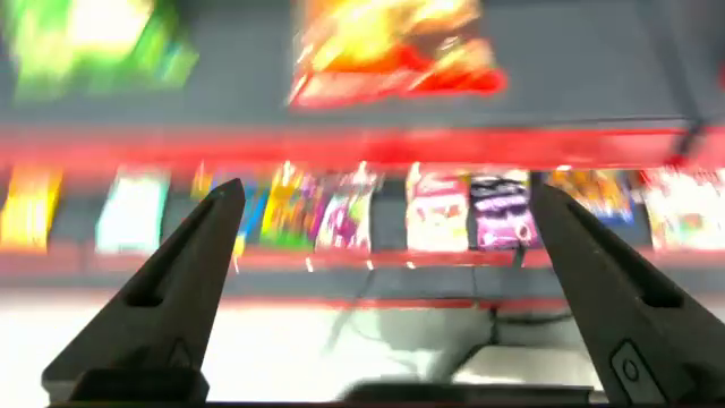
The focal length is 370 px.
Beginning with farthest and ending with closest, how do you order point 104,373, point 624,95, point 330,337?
point 330,337, point 624,95, point 104,373

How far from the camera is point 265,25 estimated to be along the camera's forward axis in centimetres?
36.8

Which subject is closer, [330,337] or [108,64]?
[108,64]

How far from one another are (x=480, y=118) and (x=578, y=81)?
95 millimetres

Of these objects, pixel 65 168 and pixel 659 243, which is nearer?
pixel 65 168

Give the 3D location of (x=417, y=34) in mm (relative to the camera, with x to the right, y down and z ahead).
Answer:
(44, -139, 290)

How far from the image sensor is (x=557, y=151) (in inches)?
12.49

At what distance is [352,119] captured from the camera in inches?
12.59

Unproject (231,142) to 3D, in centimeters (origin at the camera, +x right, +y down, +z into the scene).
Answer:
(-11.4, -6.1, 32.6)

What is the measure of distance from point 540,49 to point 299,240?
0.504m

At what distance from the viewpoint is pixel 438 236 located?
68.7cm

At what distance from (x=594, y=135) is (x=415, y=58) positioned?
0.527 feet

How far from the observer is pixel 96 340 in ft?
0.226

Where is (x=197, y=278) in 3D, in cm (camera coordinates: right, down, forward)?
(-4.0, 1.6, 9.0)

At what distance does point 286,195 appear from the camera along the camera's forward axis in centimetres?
72.9

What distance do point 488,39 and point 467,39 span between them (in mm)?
70

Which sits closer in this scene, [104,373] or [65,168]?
[104,373]

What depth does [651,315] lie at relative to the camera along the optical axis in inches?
2.99

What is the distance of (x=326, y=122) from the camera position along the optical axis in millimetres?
321

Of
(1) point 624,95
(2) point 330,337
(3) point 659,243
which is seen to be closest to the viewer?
(1) point 624,95

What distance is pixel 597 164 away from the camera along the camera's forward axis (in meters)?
0.327

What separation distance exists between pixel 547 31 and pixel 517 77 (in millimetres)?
64

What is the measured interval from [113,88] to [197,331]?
1.173 ft
